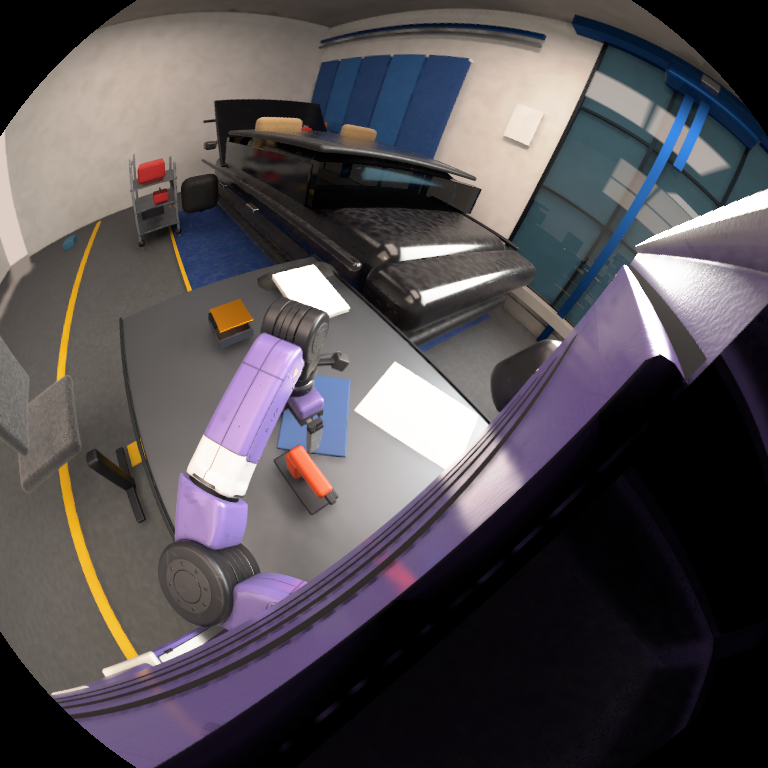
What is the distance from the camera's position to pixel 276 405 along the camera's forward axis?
30.6 centimetres

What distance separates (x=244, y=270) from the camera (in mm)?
2299

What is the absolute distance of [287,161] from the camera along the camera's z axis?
130.2 cm

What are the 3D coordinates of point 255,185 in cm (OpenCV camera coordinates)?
(-121.5, -187.7, 192.9)

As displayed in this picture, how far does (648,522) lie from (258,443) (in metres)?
0.391

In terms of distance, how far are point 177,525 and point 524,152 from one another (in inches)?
151.22

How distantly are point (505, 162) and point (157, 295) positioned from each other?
4021 millimetres

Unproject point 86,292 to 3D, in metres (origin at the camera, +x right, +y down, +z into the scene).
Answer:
(-3.270, -1.006, 1.612)

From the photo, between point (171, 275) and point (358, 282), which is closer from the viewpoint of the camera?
point (358, 282)

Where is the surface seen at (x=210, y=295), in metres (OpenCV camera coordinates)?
(-0.768, -0.392, 1.008)

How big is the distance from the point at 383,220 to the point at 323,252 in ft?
1.413

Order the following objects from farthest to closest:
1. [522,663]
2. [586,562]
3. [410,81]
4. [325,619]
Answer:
[410,81] > [586,562] > [522,663] > [325,619]

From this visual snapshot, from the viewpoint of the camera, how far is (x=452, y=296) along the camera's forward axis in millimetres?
1322

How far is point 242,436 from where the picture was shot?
26.5cm

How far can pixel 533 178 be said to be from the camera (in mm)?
2189

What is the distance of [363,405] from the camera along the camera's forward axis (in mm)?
887

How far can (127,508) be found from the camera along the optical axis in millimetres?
933

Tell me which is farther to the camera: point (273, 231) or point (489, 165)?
point (489, 165)

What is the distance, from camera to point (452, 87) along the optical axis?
194.8 cm

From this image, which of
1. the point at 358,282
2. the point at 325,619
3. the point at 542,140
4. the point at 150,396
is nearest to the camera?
the point at 325,619

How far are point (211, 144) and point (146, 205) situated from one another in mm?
1303

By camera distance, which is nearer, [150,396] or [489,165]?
[150,396]

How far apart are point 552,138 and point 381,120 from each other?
2.616 m
